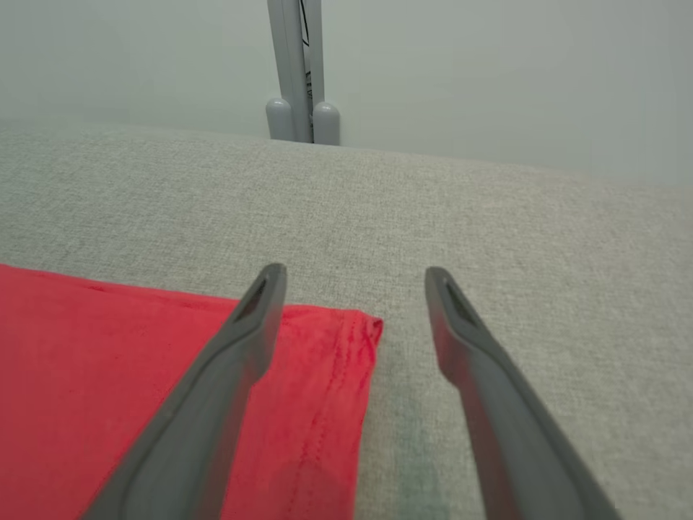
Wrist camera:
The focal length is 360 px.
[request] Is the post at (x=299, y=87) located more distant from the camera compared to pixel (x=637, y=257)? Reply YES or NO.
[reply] YES
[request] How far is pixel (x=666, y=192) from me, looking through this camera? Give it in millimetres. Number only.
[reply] 233
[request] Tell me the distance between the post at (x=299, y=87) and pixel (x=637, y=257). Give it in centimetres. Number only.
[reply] 45.2
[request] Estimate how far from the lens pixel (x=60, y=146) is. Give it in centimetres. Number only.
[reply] 24.5
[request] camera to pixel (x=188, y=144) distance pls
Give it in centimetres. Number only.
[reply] 24.8
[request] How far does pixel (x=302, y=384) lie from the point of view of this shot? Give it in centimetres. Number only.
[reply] 12.8
